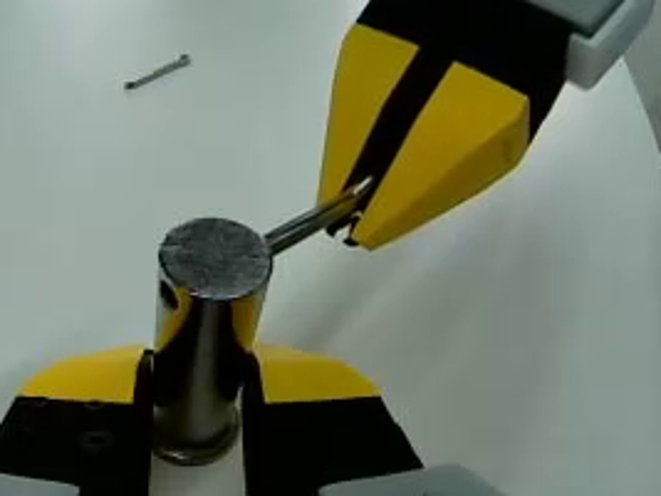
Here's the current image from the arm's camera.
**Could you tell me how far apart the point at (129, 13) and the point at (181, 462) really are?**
Estimated: 320 mm.

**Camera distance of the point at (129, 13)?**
Roughly 327 mm from the viewpoint.

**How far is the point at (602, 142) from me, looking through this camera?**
Depth: 333 mm.

